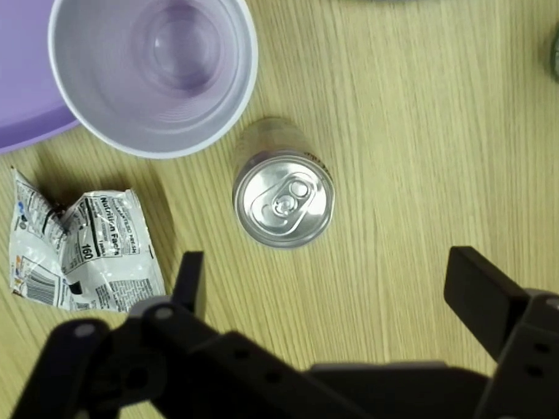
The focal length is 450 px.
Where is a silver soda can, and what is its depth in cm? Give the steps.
Position in the image: (282, 191)
Edge pixels: (234, 183), (332, 183)
Span in the image = 332 - 234 = 98 px
Actual span ≈ 5.1 cm
Depth = focal length * actual span / span in the image = 450 * 5.1 / 98 = 23.4 cm
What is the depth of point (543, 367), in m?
0.08
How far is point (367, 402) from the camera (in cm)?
8.4
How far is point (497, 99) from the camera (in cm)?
32.5
